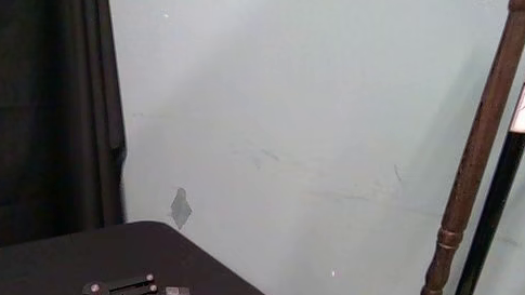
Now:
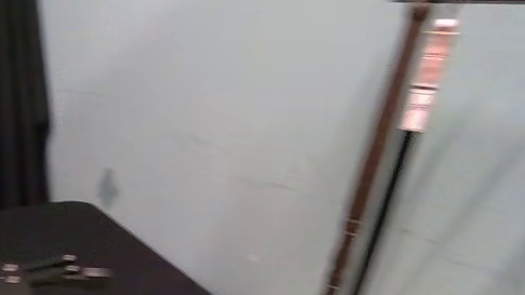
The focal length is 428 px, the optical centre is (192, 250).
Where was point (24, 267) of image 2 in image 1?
[108, 287]
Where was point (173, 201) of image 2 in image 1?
[246, 218]
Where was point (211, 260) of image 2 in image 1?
[287, 277]
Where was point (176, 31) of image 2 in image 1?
[246, 50]
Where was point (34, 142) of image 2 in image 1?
[109, 166]
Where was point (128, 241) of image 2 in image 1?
[201, 259]
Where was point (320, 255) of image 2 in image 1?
[408, 270]
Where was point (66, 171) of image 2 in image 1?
[140, 192]
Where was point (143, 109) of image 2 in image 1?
[214, 128]
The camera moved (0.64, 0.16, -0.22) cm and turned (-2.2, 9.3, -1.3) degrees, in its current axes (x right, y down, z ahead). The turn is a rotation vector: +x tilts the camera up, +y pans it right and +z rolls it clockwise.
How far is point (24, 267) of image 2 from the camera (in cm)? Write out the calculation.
Same point in image 1: (108, 287)
Lens distortion: small
Corrected for the turn = (108, 287) rotated by (2.2, -9.3, 1.3) degrees = (32, 269)
Shift in x = 32 - 24 = 8 px, too small to triangulate
Depth ≈ 29.4 cm
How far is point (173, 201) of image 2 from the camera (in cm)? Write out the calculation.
Same point in image 1: (246, 218)
Lens distortion: small
Corrected for the turn = (246, 218) rotated by (2.2, -9.3, 1.3) degrees = (177, 202)
Shift in x = 177 - 173 = 4 px, too small to triangulate
Depth ≈ 58.0 cm
